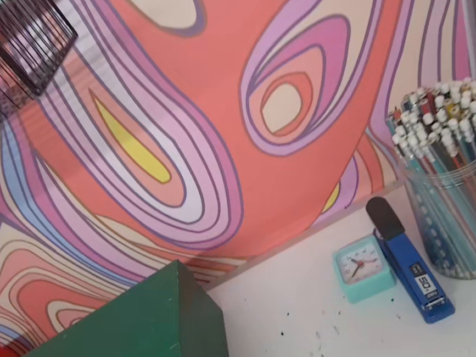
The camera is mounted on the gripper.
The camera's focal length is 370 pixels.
Which image direction, left or right, takes a centred tool toward the teal clock? -> right
Suppose a toy car drives from the teal clock straight to the photo's right side. Does it have to cross the middle of the photo? -> no
